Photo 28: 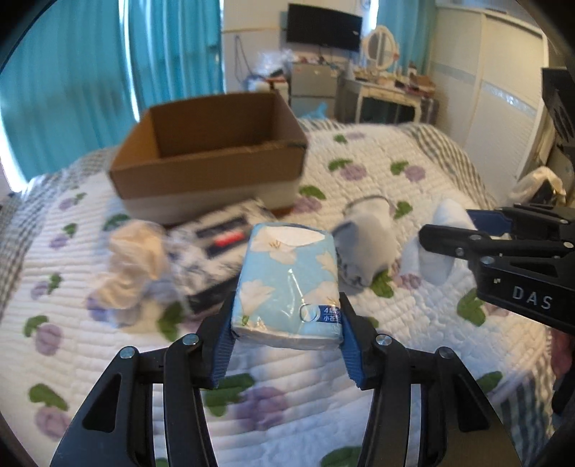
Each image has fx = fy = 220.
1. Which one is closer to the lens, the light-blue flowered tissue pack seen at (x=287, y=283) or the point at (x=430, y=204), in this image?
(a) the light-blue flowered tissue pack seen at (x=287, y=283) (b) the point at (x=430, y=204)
(a) the light-blue flowered tissue pack seen at (x=287, y=283)
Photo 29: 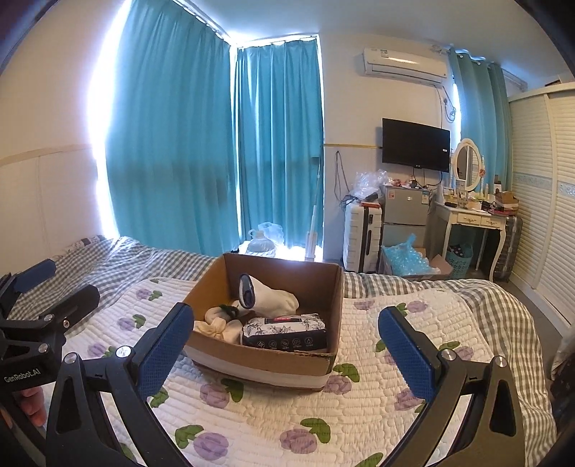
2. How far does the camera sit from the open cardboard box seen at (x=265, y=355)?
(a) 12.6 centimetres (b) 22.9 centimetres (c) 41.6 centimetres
(b) 22.9 centimetres
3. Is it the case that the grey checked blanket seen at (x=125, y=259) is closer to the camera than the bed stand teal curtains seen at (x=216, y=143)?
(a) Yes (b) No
(a) Yes
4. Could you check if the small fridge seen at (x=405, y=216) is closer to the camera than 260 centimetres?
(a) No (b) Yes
(b) Yes
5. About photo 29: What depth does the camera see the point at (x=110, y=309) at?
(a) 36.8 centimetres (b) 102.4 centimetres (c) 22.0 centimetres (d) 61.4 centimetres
(a) 36.8 centimetres
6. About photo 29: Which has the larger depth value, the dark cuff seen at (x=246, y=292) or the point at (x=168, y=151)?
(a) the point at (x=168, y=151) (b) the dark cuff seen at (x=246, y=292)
(a) the point at (x=168, y=151)
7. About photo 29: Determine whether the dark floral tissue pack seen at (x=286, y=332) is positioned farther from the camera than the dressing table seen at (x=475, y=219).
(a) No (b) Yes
(a) No
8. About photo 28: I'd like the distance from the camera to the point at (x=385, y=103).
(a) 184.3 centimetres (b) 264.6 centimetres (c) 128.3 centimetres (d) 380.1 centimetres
(a) 184.3 centimetres
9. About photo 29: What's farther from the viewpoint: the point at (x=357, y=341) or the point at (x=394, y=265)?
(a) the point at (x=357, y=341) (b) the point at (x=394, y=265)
(b) the point at (x=394, y=265)
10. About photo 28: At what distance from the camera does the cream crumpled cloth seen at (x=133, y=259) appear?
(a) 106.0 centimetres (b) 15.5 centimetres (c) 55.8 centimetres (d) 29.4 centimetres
(b) 15.5 centimetres
